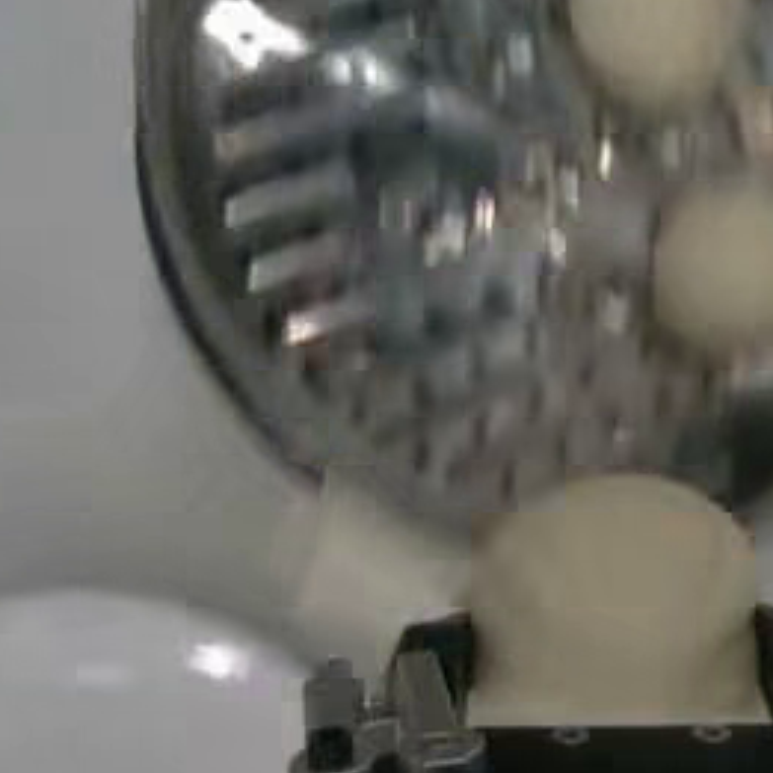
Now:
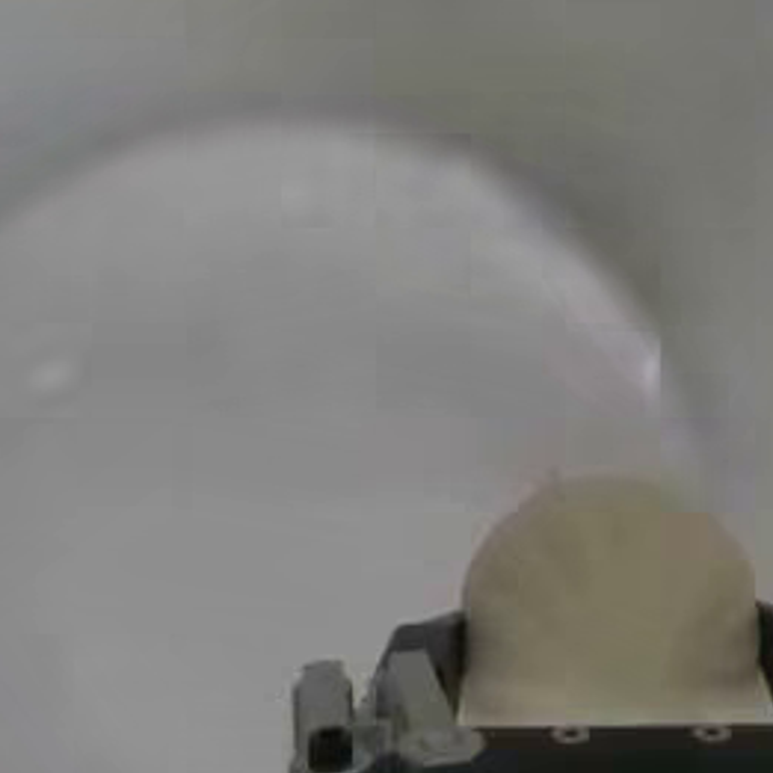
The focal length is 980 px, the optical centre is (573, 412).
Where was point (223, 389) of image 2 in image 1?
[39, 772]
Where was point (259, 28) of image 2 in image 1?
[196, 497]
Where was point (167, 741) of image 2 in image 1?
out of view
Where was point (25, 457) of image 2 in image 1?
out of view
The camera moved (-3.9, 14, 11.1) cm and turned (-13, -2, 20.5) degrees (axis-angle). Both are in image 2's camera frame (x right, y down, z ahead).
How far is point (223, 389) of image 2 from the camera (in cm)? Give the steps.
Match in image 1: (39, 772)
Lens distortion: small
With the camera's turn undone = (39, 772) rotated by (13, 2, -20.5) degrees = (226, 677)
Shift in y = 677 − 389 = 288 px
Pixels from centre = 677 − 412 = 265 px
Depth = (focal length × move down − pixels from centre × move ahead) / shift = (980 × 14 − 265 × 11.1) / 288 = (13720 − 2941.5) / 288 = 10778.5 / 288 = 37.4 cm
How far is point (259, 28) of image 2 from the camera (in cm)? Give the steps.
Match in image 1: (196, 497)
Lens distortion: small
With the camera's turn undone = (196, 497) rotated by (13, 2, -20.5) degrees = (251, 397)
Shift in y = 397 − 28 = 369 px
Pixels from centre = 397 − 412 = -15 px
Depth = (focal length × move down − pixels from centre × move ahead) / shift = (980 × 14 − (-15) × 11.1) / 369 = (13720 − (-166.5)) / 369 = 13886.5 / 369 = 37.6 cm
